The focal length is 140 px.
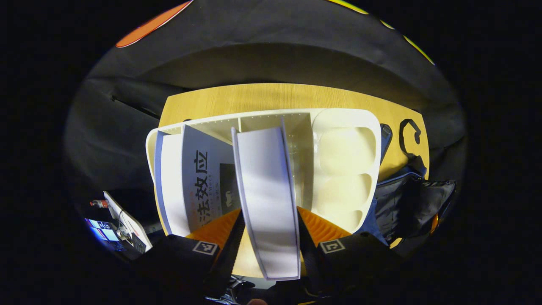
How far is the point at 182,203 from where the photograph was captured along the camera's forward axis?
0.08m

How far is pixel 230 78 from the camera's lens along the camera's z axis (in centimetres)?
30.6

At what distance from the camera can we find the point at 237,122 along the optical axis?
145 millimetres

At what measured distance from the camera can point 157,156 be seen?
0.08 metres

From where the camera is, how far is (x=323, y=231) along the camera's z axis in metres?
0.08

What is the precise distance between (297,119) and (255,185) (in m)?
0.10

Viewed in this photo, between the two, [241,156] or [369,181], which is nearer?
[241,156]

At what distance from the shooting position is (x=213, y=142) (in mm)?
131

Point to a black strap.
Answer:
(401, 137)

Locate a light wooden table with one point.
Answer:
(280,97)

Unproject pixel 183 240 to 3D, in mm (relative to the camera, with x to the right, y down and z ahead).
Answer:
(-58, 66, 57)

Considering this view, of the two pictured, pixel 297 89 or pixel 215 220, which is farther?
pixel 297 89

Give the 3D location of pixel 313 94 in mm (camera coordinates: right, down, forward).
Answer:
(115, -181, 314)

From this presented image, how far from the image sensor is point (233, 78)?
30.7 cm

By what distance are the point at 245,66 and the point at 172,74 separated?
8.60 inches

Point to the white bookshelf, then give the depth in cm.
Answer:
(347, 123), 13.0 cm

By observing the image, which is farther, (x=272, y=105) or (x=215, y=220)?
(x=272, y=105)

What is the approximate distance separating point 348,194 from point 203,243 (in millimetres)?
168

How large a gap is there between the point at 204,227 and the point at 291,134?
198mm

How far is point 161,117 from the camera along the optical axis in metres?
0.33
